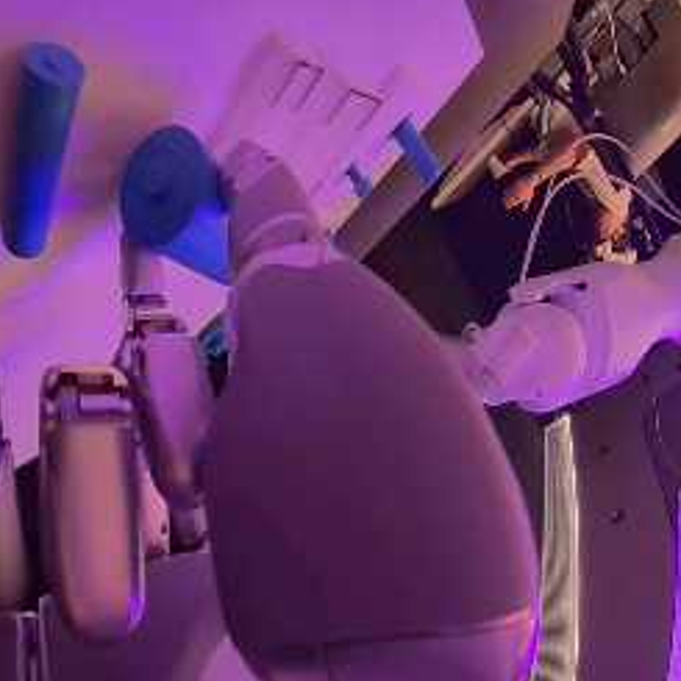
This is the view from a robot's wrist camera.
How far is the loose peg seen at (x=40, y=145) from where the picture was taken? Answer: Approximately 5.9 centimetres
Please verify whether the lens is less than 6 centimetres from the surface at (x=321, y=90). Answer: No
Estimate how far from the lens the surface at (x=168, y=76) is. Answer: Approximately 9.4 centimetres
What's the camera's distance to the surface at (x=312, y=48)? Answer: Approximately 13.7 centimetres
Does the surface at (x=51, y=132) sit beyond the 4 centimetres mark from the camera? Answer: Yes
